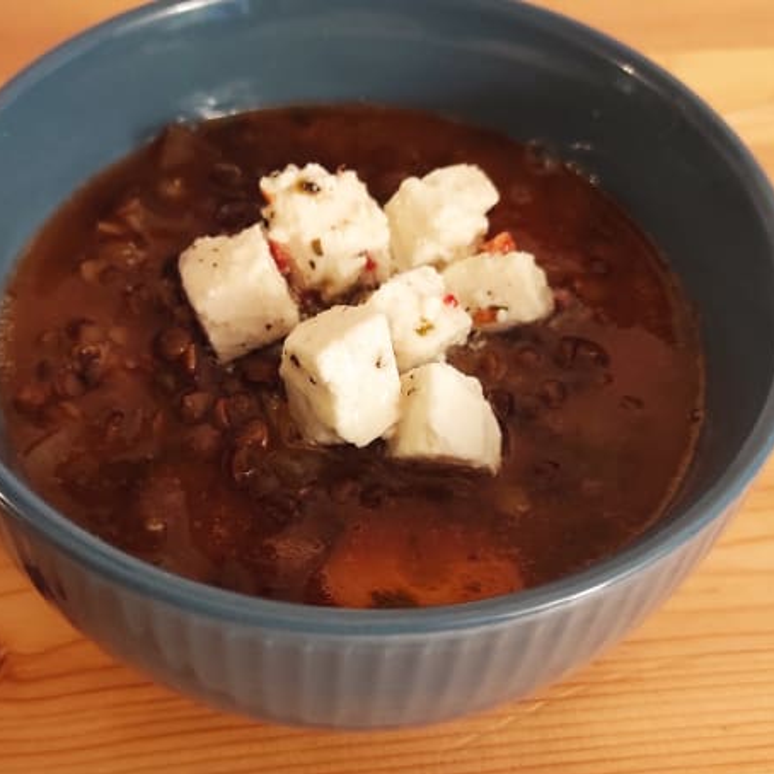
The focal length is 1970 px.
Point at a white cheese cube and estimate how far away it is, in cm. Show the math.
Position in the image: (341, 375)
Edges: (338, 307), (345, 440)
Apparent size = √((345 − 338)² + (440 − 307)²) = 133 px
Physical size ≈ 2.2 cm
Depth = focal length × physical size ÷ apparent size = 1970 × 2.2 ÷ 133 = 32.6 cm
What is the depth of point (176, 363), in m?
0.34
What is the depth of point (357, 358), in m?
0.32
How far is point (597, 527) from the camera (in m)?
0.33
